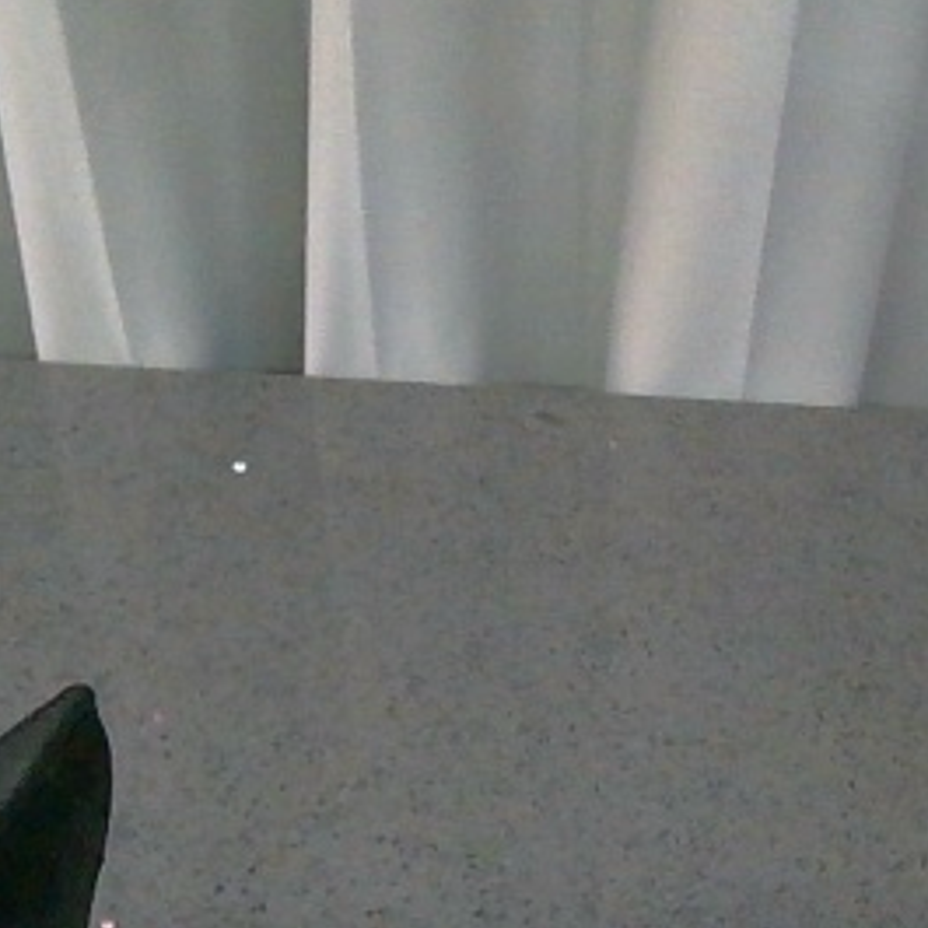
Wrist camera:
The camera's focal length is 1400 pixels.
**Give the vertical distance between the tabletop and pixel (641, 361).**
19 mm

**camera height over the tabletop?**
336 mm

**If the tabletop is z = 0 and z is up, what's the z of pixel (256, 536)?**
0 mm

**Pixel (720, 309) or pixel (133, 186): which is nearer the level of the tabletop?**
pixel (720, 309)

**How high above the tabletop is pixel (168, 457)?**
0 mm

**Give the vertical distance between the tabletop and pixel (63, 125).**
134 mm

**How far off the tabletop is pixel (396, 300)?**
48 mm

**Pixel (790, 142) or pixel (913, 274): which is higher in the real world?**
pixel (790, 142)

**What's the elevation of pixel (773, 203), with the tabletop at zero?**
107 mm

